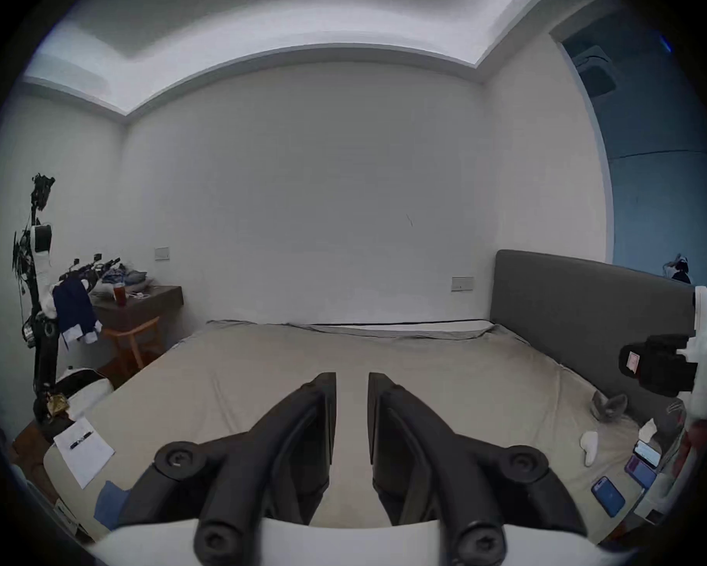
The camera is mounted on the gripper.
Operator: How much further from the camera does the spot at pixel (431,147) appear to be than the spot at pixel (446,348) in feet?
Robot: 0.5
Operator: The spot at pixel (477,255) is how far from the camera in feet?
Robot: 4.3
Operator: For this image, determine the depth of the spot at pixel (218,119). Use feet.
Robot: 3.5
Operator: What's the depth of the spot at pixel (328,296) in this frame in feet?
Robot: 4.4
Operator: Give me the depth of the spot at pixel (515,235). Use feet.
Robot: 4.1
